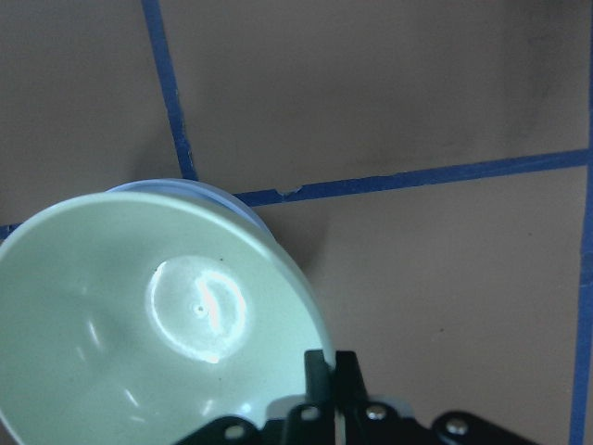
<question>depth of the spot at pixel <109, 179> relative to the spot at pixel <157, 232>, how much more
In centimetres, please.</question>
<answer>8.0 centimetres</answer>
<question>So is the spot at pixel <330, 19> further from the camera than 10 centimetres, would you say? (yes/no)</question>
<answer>yes</answer>
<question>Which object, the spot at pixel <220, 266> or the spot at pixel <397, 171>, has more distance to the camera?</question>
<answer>the spot at pixel <397, 171></answer>
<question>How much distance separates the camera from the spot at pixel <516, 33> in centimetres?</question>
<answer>23.3 centimetres</answer>
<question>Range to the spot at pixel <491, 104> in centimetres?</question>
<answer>24.6 centimetres</answer>
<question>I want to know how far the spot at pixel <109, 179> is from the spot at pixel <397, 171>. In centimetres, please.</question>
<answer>18.5 centimetres</answer>
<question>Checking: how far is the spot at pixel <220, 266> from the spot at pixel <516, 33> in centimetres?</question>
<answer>20.2 centimetres</answer>
